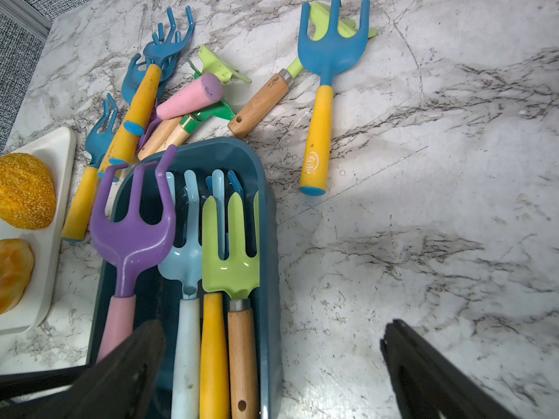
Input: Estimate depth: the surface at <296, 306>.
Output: Close to 21.9 cm.
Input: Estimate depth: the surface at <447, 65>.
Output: Close to 22.7 cm.
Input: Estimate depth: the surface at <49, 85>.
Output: Close to 50.2 cm.
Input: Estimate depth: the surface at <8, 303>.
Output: Close to 32.9 cm.
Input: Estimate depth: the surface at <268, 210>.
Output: Close to 18.7 cm.
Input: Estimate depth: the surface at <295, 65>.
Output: Close to 26.1 cm.
